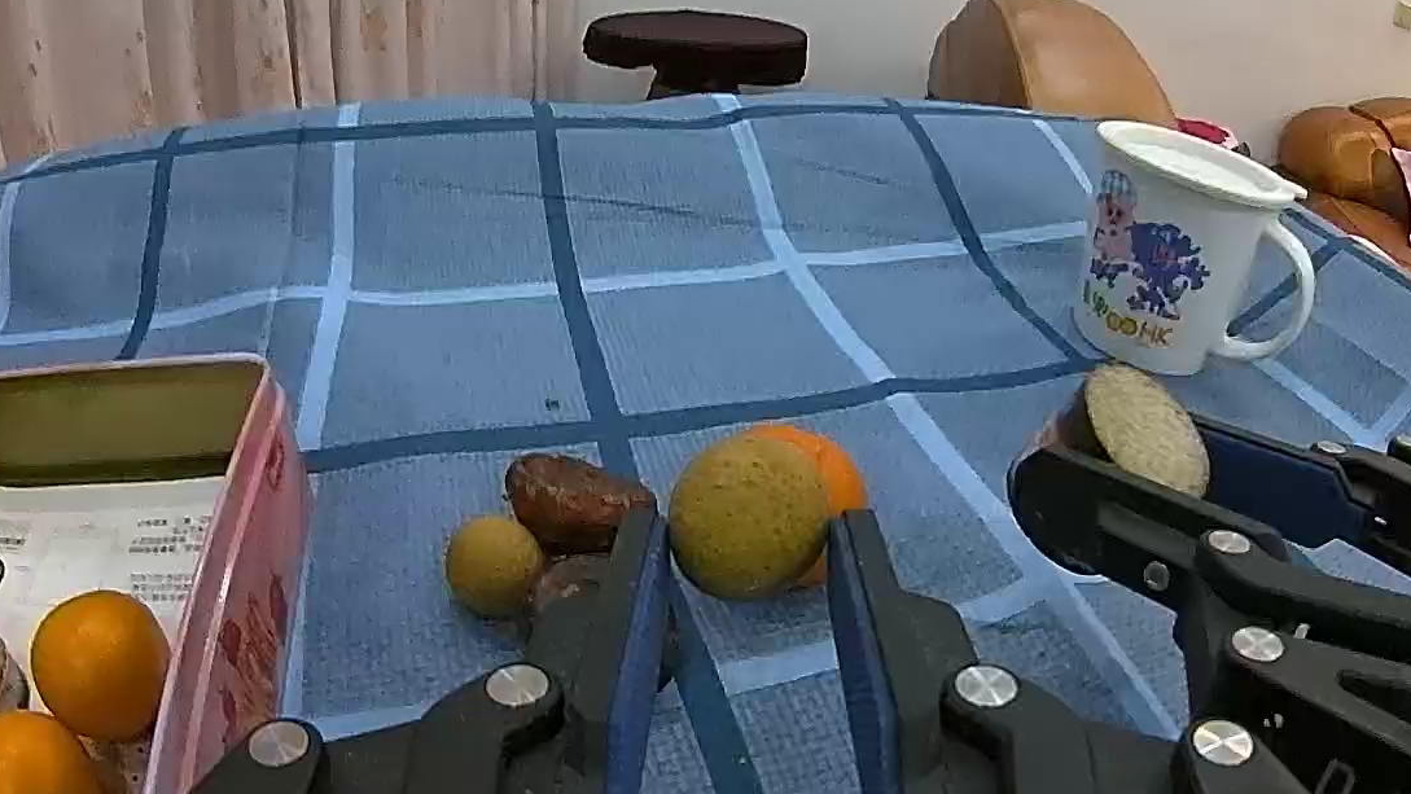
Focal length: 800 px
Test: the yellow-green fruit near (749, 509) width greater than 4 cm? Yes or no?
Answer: No.
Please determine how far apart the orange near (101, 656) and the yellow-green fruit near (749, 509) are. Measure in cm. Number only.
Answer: 15
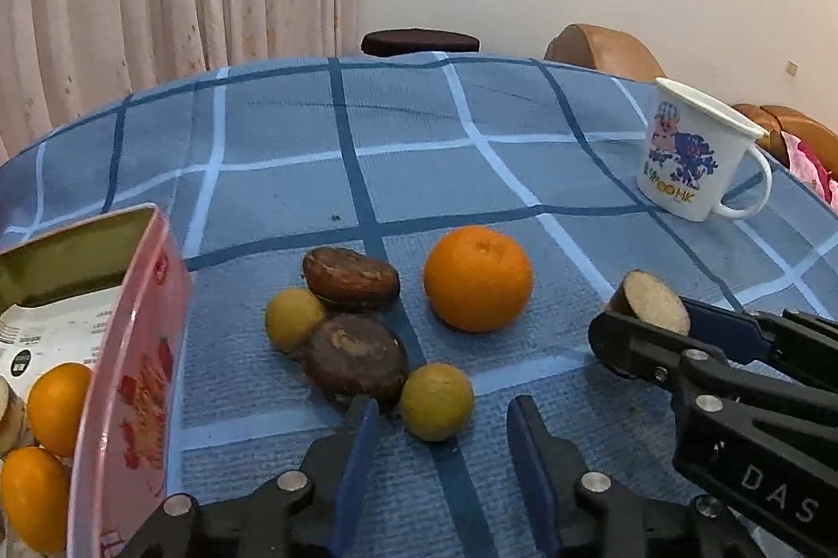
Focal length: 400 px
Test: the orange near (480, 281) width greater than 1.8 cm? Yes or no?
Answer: Yes.
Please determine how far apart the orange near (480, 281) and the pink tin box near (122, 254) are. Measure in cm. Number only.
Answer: 18
